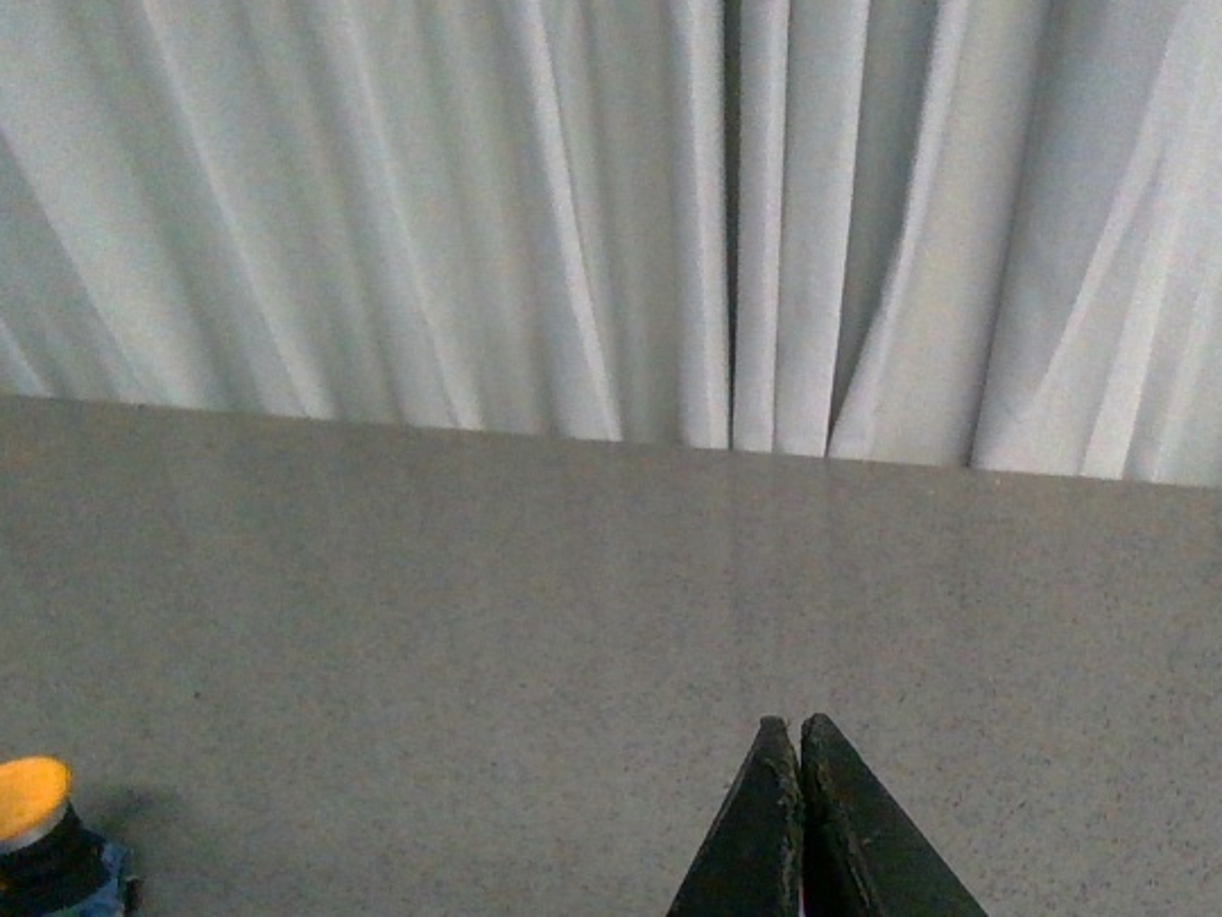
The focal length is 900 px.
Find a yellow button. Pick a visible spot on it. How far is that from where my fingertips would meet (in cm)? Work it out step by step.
Where the fingertips would meet: at (795, 743), depth ≈ 10.0 cm
Yellow button: at (35, 800), depth ≈ 31.3 cm
Ahead = object depth - fingertip depth = 31.3 - 10.0 = 21.3 cm
Right of the fingertips ≈ -25.0 cm
Down from the fingertips ≈ 6.9 cm
Distance = sqrt(ahead^2 + right^2 + down^2) = sqrt(21.3^2 + (-25.0)^2 + 6.9^2) = 33.6 cm
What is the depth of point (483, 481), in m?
0.653
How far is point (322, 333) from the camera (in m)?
0.730
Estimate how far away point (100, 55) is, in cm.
63.2
